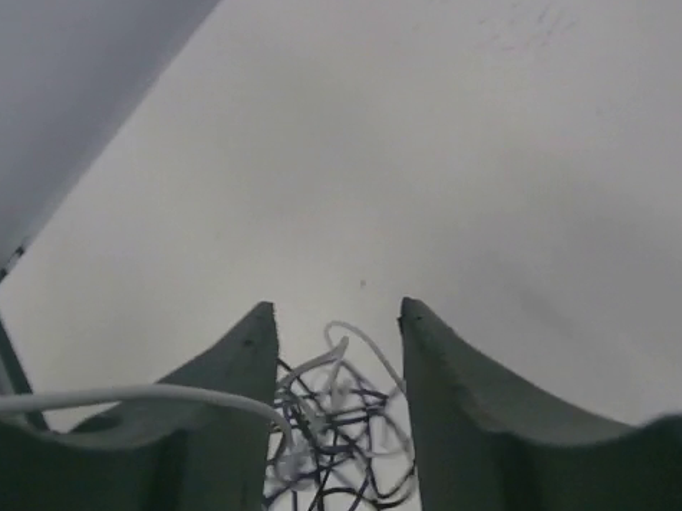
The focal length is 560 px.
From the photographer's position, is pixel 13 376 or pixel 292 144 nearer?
pixel 292 144

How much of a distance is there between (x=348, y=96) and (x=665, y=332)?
25.3cm

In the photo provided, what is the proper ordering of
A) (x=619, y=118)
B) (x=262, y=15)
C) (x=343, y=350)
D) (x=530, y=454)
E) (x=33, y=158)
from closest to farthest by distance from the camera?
(x=530, y=454) < (x=619, y=118) < (x=343, y=350) < (x=262, y=15) < (x=33, y=158)

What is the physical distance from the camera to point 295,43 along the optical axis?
1.445ft

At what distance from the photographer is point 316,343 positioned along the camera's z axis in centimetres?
36.5

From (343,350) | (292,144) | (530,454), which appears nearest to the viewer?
(530,454)

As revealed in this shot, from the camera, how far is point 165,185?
1.531 feet

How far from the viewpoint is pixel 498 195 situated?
333 mm

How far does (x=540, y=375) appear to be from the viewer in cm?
29.8

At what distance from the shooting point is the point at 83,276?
48.5cm

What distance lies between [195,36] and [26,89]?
16.6 centimetres

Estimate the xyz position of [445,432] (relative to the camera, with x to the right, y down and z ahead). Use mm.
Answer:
(16, 27, 87)

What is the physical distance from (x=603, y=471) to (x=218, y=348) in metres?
0.082

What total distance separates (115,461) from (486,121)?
1.108 ft

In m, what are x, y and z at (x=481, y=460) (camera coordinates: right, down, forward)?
(0.016, 0.023, 0.064)

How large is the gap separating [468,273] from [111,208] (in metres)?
0.325

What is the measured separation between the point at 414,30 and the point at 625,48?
139 millimetres

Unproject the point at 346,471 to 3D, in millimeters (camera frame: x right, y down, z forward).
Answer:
(3, 128, 334)

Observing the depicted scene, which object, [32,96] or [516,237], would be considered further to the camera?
[32,96]

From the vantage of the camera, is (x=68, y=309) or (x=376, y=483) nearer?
(x=376, y=483)

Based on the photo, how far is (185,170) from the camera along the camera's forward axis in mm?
460

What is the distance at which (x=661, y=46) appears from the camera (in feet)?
1.014

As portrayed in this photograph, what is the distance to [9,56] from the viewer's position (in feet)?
1.590
